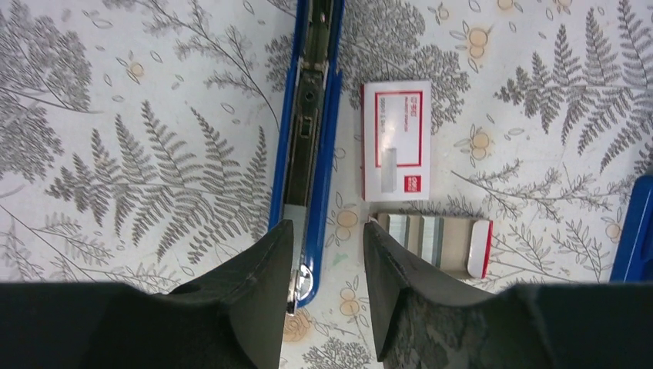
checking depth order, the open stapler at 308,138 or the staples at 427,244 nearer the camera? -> the open stapler
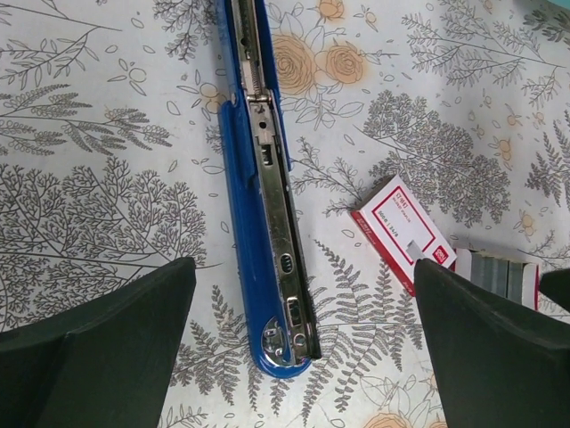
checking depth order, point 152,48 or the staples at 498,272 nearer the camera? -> point 152,48
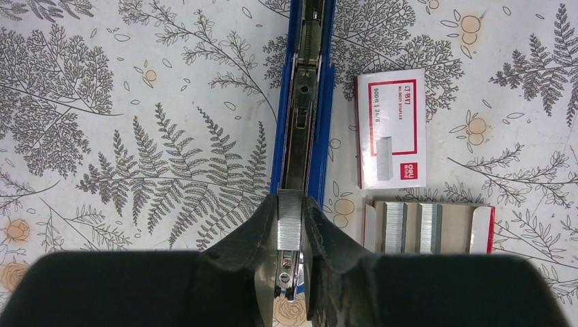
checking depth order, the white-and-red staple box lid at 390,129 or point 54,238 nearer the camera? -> the white-and-red staple box lid at 390,129
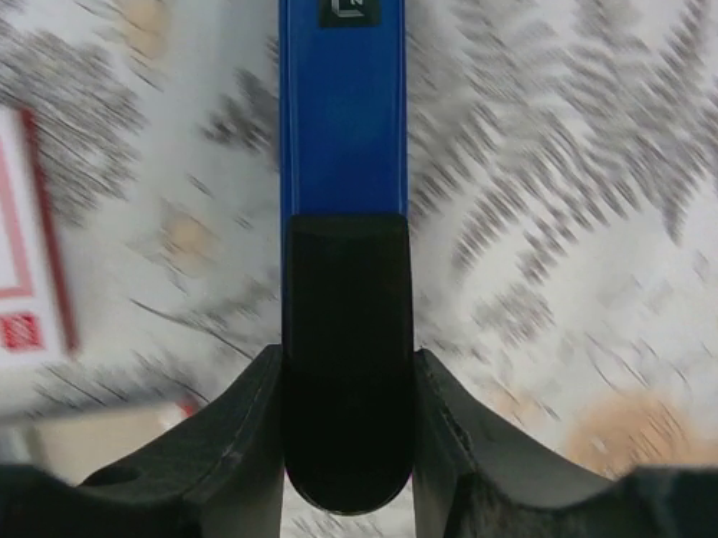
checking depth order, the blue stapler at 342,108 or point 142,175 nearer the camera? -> the blue stapler at 342,108
